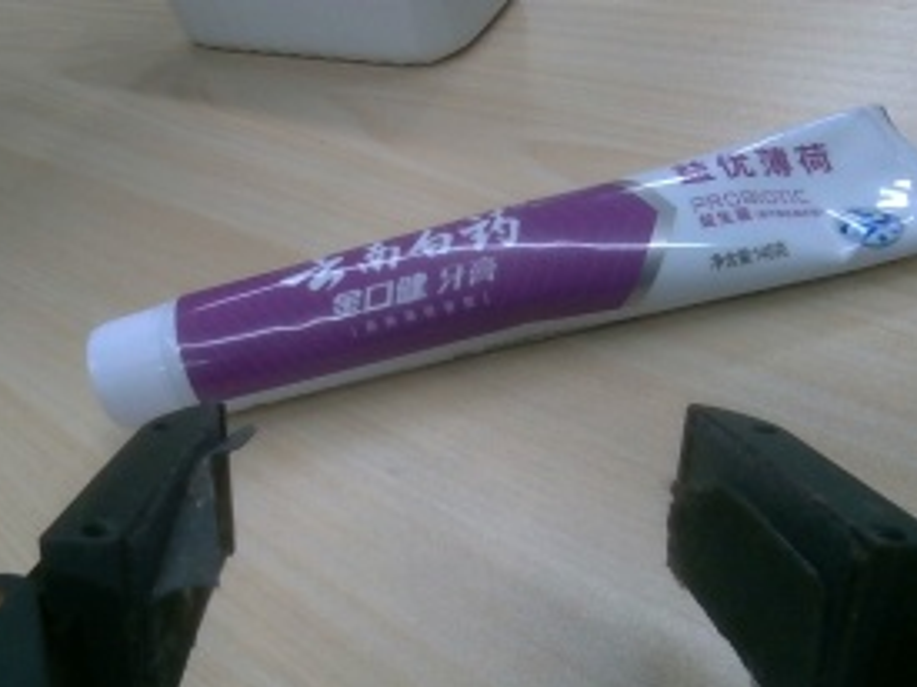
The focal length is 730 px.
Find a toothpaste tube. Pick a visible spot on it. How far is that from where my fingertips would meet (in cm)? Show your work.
Where the fingertips would meet: pixel (442, 442), depth ≈ 11.2 cm
Toothpaste tube: pixel (821, 201), depth ≈ 16.1 cm
Forward = object depth - fingertip depth = 16.1 - 11.2 = 4.9 cm
Right of the fingertips ≈ 8.9 cm
Down from the fingertips ≈ -5.1 cm
Total distance = √(forward² + right² + down²) = √(4.9² + 8.9² + (-5.1)²) = 11.4 cm
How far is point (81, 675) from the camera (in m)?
0.07
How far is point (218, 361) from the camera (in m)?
0.16
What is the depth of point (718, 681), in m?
0.12
